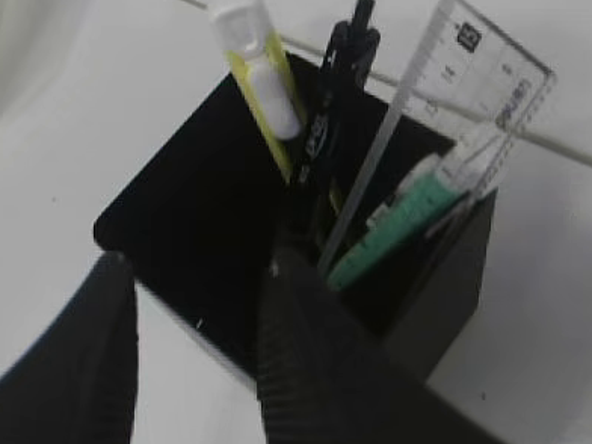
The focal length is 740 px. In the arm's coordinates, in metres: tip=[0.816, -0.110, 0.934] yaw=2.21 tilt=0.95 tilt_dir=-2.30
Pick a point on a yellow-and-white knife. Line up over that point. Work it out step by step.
Yellow-and-white knife: at (259, 92)
Where the gripper would land: (253, 338)
Offset right in the picture ≈ 0.005 m
Offset up in the picture ≈ 0.064 m
Picture right, in the arm's axes = (cos(yaw), sin(yaw)) = (cos(2.21), sin(2.21)) = (-0.597, 0.803)
Picture up, in the arm's axes = (-sin(yaw), cos(yaw)) = (-0.803, -0.597)
Move = offset right * picture right + offset up * picture up = 0.005 * (-0.597, 0.803) + 0.064 * (-0.803, -0.597) = (-0.054, -0.034) m
Target = tip + move = (0.816, -0.110) + (-0.054, -0.034) = (0.762, -0.144) m
Length of the move = sqrt((-0.054)^2 + (-0.034)^2) = 0.064 m
Lined up before the move (within 0.02 m)? 0.064 >= 0.02, so no
